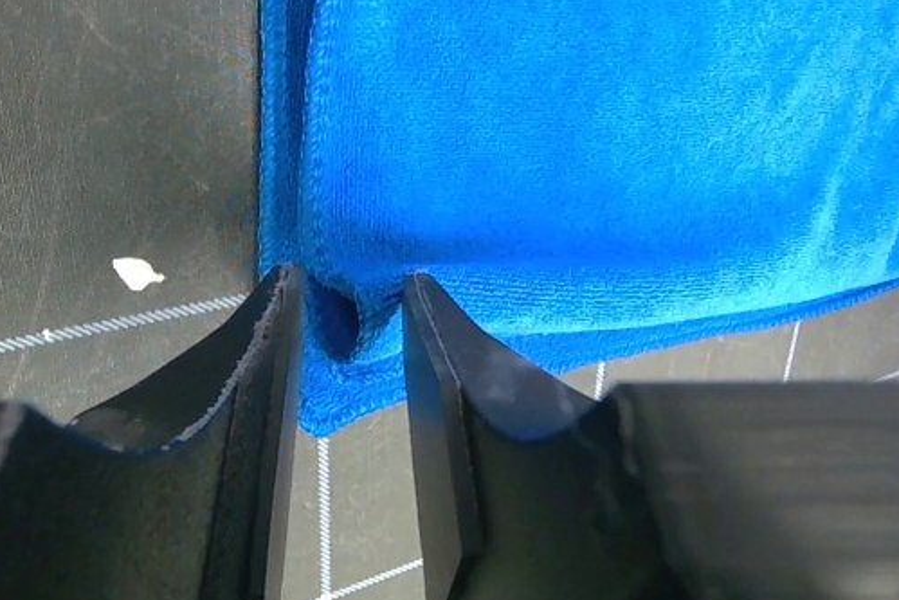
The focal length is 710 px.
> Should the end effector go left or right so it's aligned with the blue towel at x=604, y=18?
Right.
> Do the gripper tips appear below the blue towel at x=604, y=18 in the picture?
Yes.
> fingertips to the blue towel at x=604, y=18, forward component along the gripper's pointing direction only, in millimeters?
~79 millimeters.
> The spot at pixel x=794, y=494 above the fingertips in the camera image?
No.
